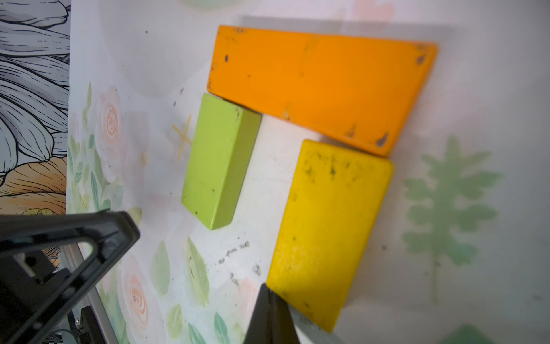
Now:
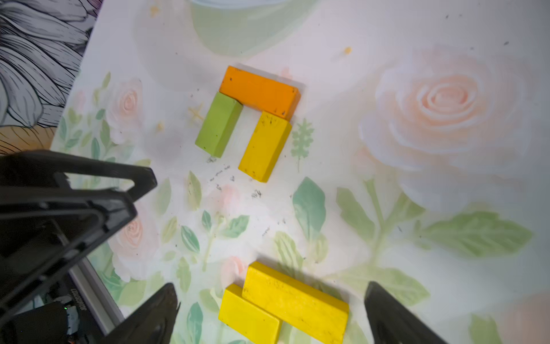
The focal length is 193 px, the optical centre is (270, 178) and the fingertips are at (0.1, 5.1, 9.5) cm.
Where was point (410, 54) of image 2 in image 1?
out of view
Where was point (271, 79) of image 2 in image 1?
[326, 35]
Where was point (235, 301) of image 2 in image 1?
out of view
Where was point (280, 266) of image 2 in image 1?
out of view
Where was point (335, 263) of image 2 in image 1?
out of view
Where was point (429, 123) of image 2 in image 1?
out of view
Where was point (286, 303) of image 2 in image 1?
out of view
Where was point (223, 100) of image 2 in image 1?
[216, 110]
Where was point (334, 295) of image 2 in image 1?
out of view
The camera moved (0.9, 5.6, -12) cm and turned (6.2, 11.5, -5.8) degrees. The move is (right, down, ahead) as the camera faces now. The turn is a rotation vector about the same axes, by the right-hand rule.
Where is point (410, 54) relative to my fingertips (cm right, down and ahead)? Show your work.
Same point in image 1: out of view, so can't triangulate
Depth by eye ≈ 15.7 cm
Right of the camera ≈ 11.5 cm
Down from the camera ≈ -9.5 cm
Offset = (right, down, depth) − fingertips = (11.5, -9.5, 15.7) − (0.1, 5.1, 9.5) = (11.4, -14.6, 6.2) cm
Would the fingertips close on that exact spot? no
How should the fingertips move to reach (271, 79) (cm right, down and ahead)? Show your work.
Same point in image 1: (326, 35)
Lens distortion: small
With the camera's turn undone = (326, 35) rotated by (-6.2, -11.5, 5.8) degrees = (295, 74)
Parallax in x = 295 − 271 = 24 px
Pixels from centre = 295 − 270 = 25 px
Depth = (focal length × move right − pixels from centre × move ahead) / parallax = (193 × 0.9 − 25 × (-12)) / 24 = (173.7 − (-300)) / 24 = 473.7 / 24 = 19.7 cm
Right of the camera ≈ 0.1 cm
Down from the camera ≈ -9.4 cm
Offset = (right, down, depth) − fingertips = (0.1, -9.4, 19.7) − (0.1, 5.1, 9.5) = (0.0, -14.5, 10.2) cm
Would the fingertips close on that exact spot? no
